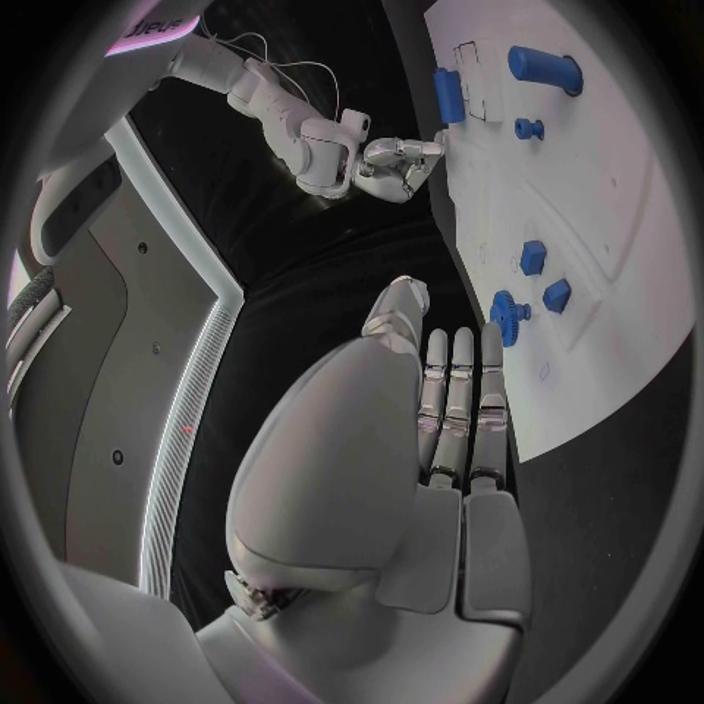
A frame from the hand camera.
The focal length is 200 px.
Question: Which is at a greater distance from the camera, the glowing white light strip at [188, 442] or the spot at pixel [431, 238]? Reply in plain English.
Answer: Depth comparison of the glowing white light strip at [188, 442] and the spot at pixel [431, 238]: the farther is the glowing white light strip at [188, 442].

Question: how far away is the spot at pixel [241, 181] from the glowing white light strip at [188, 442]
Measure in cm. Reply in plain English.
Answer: Straight-line distance, the glowing white light strip at [188, 442] to the spot at pixel [241, 181]: 144.9 cm.

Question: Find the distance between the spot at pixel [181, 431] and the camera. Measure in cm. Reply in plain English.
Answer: The range from the camera to the spot at pixel [181, 431] is 106.2 cm.

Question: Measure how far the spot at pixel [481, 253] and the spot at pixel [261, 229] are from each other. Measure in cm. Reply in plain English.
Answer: The vector from the spot at pixel [481, 253] to the spot at pixel [261, 229] has a length of 137.8 cm.

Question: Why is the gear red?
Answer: It isn't red; the gear is blue.

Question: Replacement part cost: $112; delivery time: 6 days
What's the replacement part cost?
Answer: The replacement part costs $112.

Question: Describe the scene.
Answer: A robot's pale grey hand reaches forward in the foreground, with another robotic arm and hand further away. To the right is a white surface holding several blue parts, including a gear and a cylinder. Black fabric and a bright light strip are on the left.

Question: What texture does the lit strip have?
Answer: The lit strip has fine ridges running across it.

